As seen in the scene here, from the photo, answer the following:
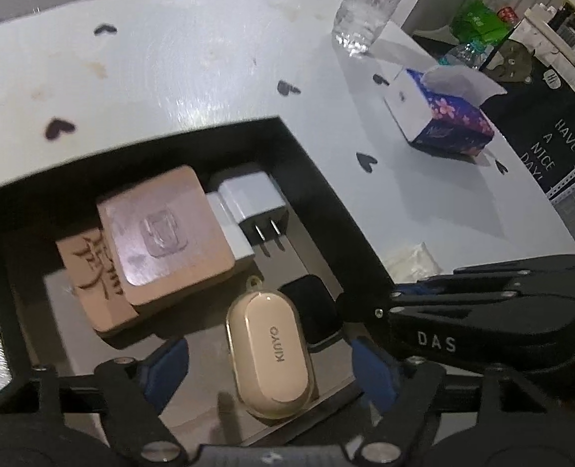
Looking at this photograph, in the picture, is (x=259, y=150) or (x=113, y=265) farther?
(x=259, y=150)

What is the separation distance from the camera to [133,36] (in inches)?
14.06

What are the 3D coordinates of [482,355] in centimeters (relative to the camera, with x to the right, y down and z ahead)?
(7.1, 4.3, 11.7)

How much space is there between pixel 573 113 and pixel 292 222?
1.512 m

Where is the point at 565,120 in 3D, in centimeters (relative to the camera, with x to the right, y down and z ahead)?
(113.2, -47.8, 115.7)

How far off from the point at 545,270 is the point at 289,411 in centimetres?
15.2

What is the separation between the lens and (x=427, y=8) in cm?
149.9

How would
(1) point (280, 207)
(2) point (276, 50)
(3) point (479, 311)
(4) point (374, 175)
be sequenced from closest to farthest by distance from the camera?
(3) point (479, 311), (1) point (280, 207), (4) point (374, 175), (2) point (276, 50)

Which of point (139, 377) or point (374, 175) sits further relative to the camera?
point (374, 175)

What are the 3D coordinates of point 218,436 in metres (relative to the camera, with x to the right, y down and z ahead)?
(-0.040, 0.117, 0.191)

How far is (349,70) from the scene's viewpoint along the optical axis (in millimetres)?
457

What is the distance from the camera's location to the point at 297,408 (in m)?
0.186

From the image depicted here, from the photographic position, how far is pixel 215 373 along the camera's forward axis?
21.2 centimetres

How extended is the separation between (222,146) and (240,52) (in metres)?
0.219

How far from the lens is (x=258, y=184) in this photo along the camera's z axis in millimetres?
261

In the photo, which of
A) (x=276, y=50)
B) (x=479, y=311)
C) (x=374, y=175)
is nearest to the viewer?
(x=479, y=311)

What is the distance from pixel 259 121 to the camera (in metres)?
0.241

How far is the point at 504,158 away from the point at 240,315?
49.1cm

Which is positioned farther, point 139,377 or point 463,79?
point 463,79

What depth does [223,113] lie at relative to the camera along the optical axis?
0.333 metres

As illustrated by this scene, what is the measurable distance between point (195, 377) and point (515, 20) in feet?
6.800

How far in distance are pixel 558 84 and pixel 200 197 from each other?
1.601 metres

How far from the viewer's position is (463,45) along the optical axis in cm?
148.0
